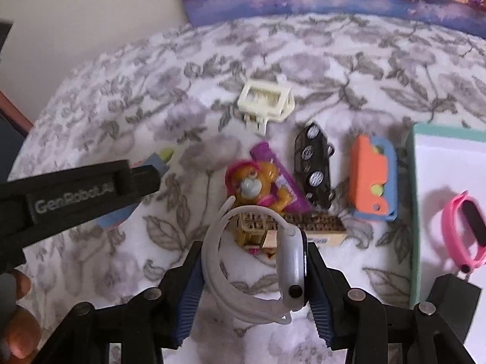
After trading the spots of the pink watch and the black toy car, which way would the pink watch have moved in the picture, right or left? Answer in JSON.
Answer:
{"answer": "left"}
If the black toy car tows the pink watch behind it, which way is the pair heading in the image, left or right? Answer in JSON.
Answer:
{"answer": "left"}
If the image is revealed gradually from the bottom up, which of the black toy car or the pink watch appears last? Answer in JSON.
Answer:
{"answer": "the black toy car"}
